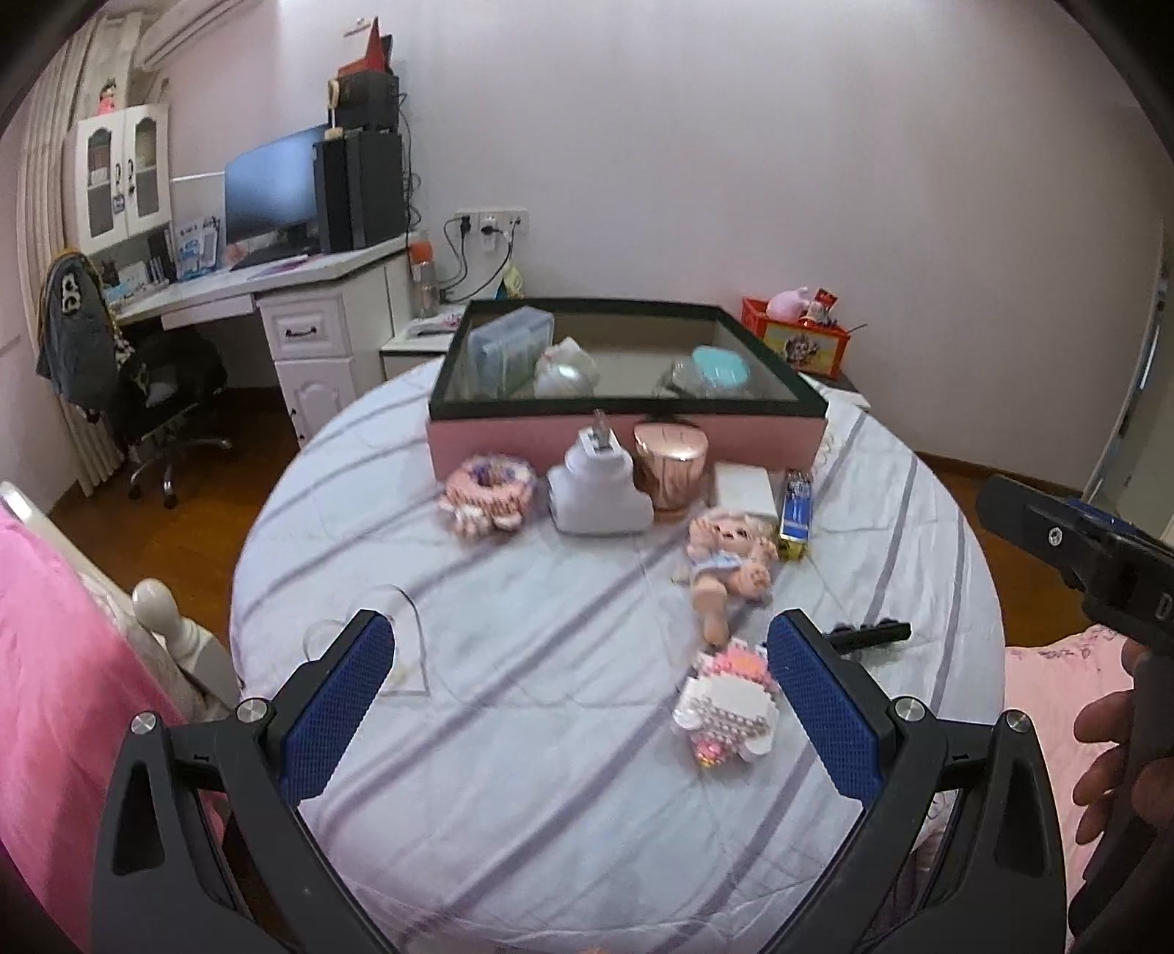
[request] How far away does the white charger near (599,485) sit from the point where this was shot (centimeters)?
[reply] It's 24.6 cm away.
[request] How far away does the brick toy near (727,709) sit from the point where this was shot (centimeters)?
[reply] It's 15.3 cm away.
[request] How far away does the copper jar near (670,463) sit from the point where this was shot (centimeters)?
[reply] It's 25.3 cm away.
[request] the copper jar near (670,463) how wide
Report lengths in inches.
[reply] That'd be about 1.5 in.
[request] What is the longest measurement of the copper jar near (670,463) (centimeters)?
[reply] It's 5.3 cm long.
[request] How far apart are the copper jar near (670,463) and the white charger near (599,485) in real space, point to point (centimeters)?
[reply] 4.3 cm
